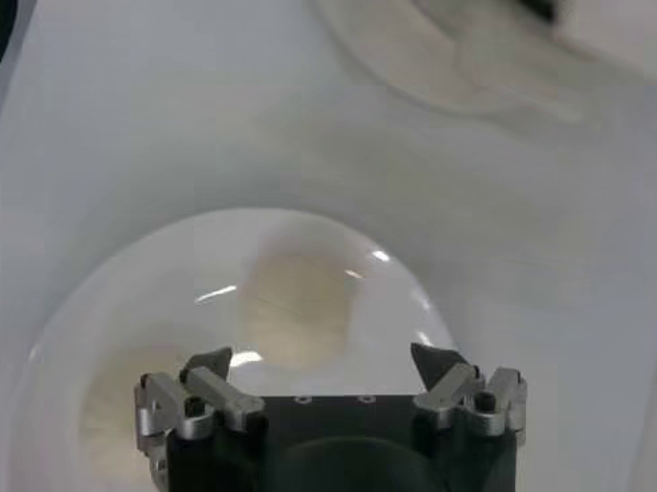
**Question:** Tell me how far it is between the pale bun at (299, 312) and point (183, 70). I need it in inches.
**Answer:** 7.5 inches.

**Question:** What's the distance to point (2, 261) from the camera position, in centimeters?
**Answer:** 26.9 centimeters.

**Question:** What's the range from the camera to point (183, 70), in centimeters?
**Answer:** 30.4 centimeters.

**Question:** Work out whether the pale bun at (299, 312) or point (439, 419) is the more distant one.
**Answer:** The pale bun at (299, 312).

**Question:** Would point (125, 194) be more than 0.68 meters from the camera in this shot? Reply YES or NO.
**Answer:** NO.

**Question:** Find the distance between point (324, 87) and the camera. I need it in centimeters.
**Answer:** 33.6 centimeters.

